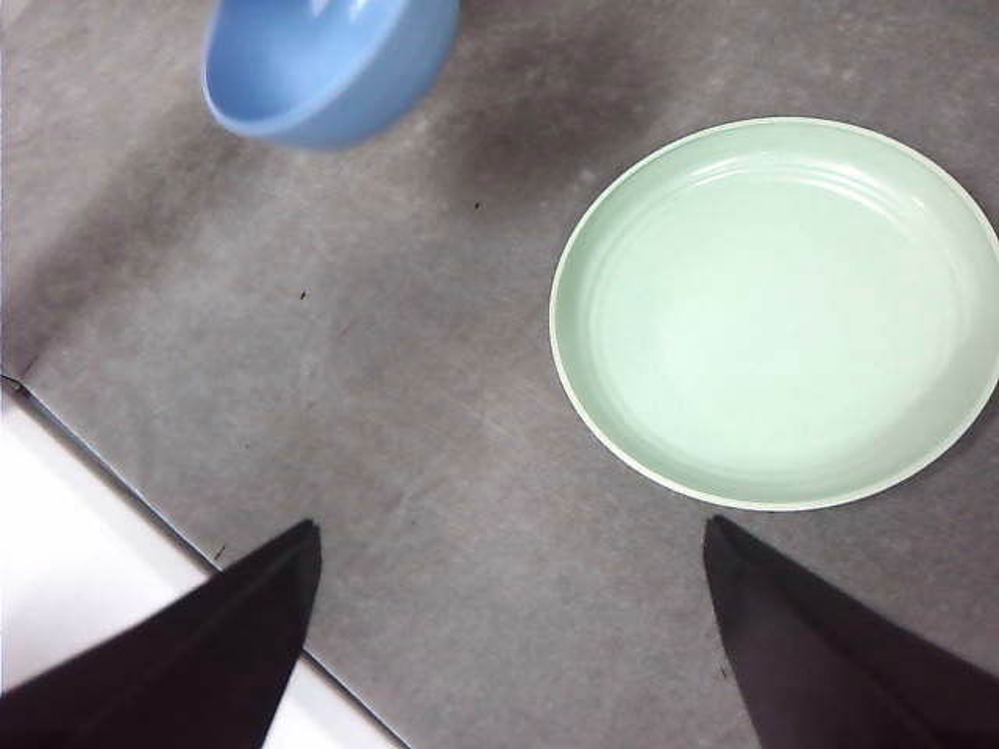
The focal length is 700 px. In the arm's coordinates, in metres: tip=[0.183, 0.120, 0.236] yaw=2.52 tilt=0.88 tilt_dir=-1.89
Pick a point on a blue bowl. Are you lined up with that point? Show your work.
Blue bowl: at (314, 74)
Spot straight below the gripper: (672, 650)
Error right in the image ≈ -0.144 m
Error up in the image ≈ 0.267 m
Image right, in the arm's axes = (cos(yaw), sin(yaw)) = (cos(2.52), sin(2.52)) = (-0.813, 0.582)
Image up, in the arm's axes = (-sin(yaw), cos(yaw)) = (-0.582, -0.813)
Move = error right * image right + error up * image up = -0.144 * (-0.813, 0.582) + 0.267 * (-0.582, -0.813) = (-0.038, -0.301) m
New position = tip + move = (0.183, 0.120) + (-0.038, -0.301) = (0.145, -0.181) m
Distance to move = sqrt((-0.038)^2 + (-0.301)^2) = 0.303 m
Lined up (within 0.02 m)? 0.303 >= 0.02, so no
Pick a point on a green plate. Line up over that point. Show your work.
Green plate: at (775, 295)
Spot straight below the gripper: (672, 650)
Error right in the image ≈ 0.065 m
Error up in the image ≈ 0.160 m
Image right, in the arm's axes = (cos(yaw), sin(yaw)) = (cos(2.52), sin(2.52)) = (-0.813, 0.582)
Image up, in the arm's axes = (-sin(yaw), cos(yaw)) = (-0.582, -0.813)
Move = error right * image right + error up * image up = 0.065 * (-0.813, 0.582) + 0.160 * (-0.582, -0.813) = (-0.146, -0.092) m
New position = tip + move = (0.183, 0.120) + (-0.146, -0.092) = (0.037, 0.028) m
Distance to move = sqrt((-0.146)^2 + (-0.092)^2) = 0.173 m
Lined up before moving (within 0.02 m)? 0.173 >= 0.02, so no
